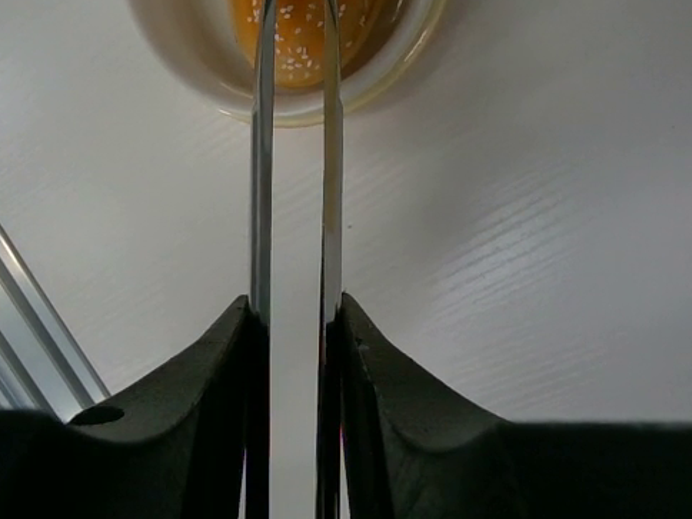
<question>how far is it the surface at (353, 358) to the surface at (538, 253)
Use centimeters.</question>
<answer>Estimated: 16.1 cm.</answer>
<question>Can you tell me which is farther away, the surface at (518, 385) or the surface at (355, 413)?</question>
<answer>The more distant is the surface at (518, 385).</answer>
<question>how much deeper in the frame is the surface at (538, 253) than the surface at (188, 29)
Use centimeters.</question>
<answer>About 3.9 cm further away.</answer>
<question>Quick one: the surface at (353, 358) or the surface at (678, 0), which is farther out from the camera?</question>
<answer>The surface at (678, 0), by depth.</answer>
